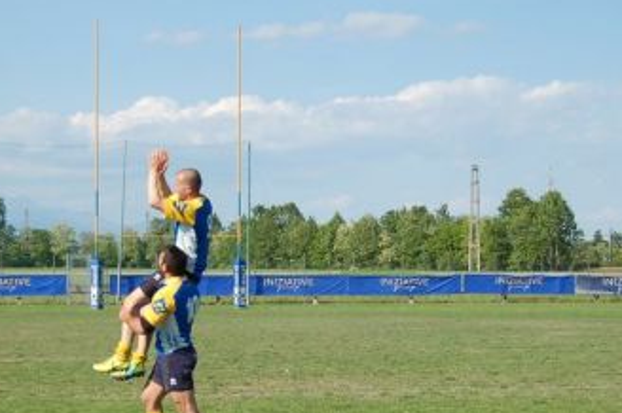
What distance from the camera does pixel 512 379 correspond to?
19720mm

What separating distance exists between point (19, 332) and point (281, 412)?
1892 centimetres

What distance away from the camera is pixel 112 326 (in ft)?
115

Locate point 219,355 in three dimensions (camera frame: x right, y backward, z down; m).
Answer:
(-2.09, -24.54, 3.39)

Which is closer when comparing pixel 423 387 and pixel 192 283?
pixel 192 283

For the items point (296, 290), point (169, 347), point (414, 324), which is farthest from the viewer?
point (296, 290)

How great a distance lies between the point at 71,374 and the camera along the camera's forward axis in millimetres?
19997

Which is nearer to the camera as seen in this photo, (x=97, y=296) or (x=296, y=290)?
(x=97, y=296)

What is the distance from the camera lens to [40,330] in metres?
33.0

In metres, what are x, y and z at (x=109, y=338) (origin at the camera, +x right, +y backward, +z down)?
(-5.60, -29.73, 3.65)

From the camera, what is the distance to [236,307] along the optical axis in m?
50.6

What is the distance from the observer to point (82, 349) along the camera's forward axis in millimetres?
25700

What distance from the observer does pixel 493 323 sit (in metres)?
39.0

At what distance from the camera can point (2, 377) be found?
19218 millimetres

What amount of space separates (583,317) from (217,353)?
22658 millimetres

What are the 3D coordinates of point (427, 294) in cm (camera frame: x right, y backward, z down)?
(668, -6277, 508)

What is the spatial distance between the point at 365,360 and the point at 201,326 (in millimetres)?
13461

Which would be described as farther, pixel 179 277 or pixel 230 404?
pixel 230 404

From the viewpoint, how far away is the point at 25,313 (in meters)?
44.6

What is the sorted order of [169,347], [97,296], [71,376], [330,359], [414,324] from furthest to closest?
[97,296], [414,324], [330,359], [71,376], [169,347]

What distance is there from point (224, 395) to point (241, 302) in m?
34.1

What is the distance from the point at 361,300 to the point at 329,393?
140ft

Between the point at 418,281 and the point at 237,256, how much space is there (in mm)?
15454
